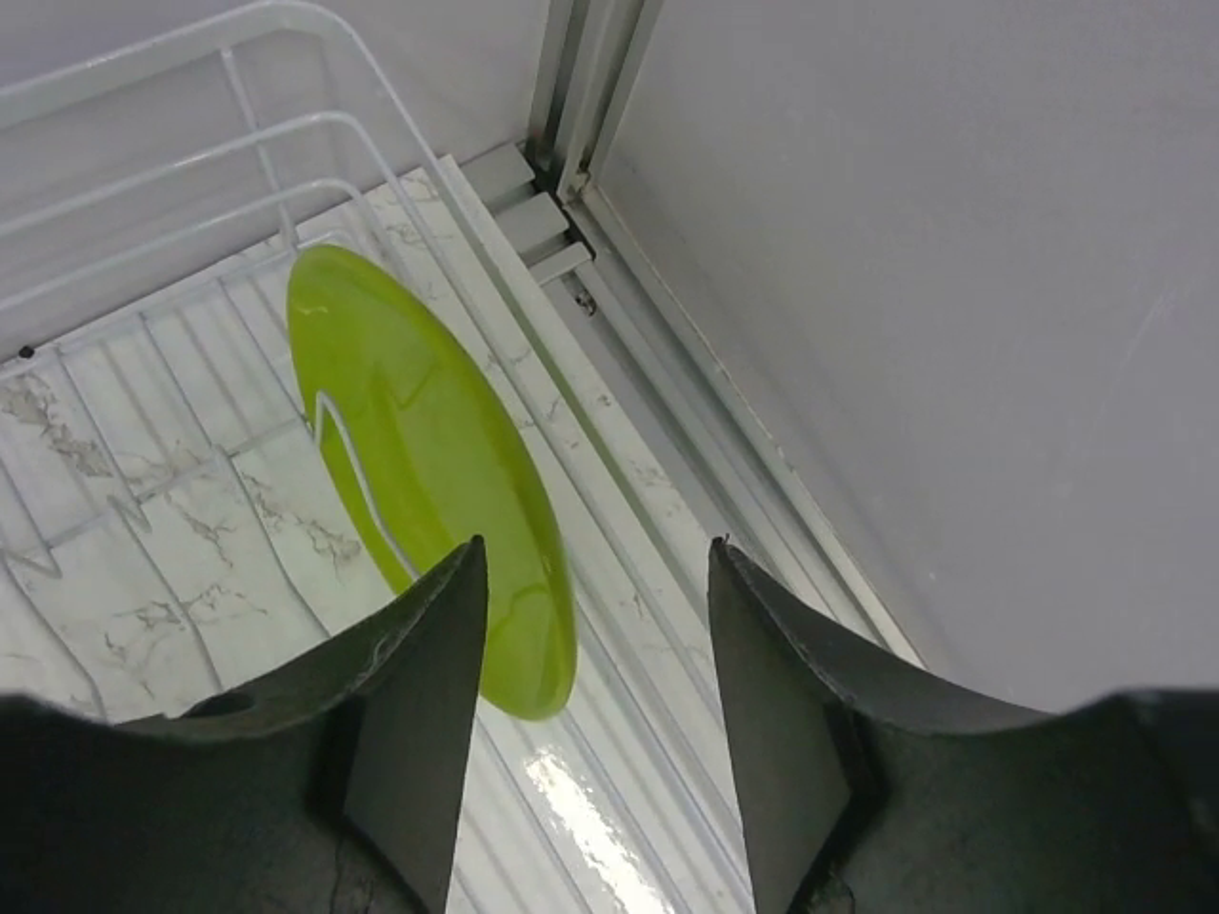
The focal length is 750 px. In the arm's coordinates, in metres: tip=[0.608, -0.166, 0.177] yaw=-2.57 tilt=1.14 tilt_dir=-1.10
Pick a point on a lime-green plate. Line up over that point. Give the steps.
Lime-green plate: pixel (450, 475)
Going straight down, the gripper lands at: (578, 574)
Error right in the picture ≈ -0.029 m
Error up in the picture ≈ 0.025 m
Picture right, in the arm's axes = (cos(yaw), sin(yaw)) = (cos(-2.57), sin(-2.57)) = (-0.841, -0.541)
Picture up, in the arm's axes = (-sin(yaw), cos(yaw)) = (0.541, -0.841)
Move = error right · picture right + error up · picture up = -0.029 · (-0.841, -0.541) + 0.025 · (0.541, -0.841) = (0.038, -0.005) m
New position = tip + move = (0.608, -0.166) + (0.038, -0.005) = (0.646, -0.171) m
Distance to move = √(0.038² + (-0.005)²) = 0.038 m
Lined up to begin with (within 0.02 m)? 0.038 ≥ 0.02, so no
